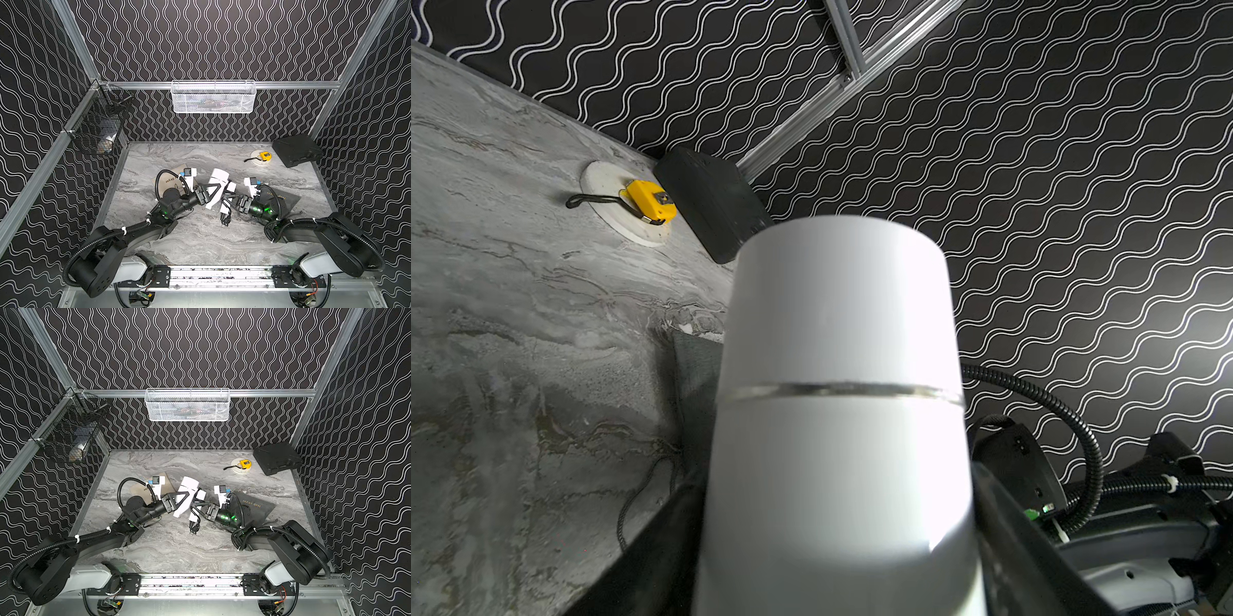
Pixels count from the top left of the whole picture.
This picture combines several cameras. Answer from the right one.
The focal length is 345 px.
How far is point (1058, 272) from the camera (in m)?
0.636
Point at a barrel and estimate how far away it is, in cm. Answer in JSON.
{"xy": [837, 321], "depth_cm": 7.2}
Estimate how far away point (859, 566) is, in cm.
6.1
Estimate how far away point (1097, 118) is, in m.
0.624
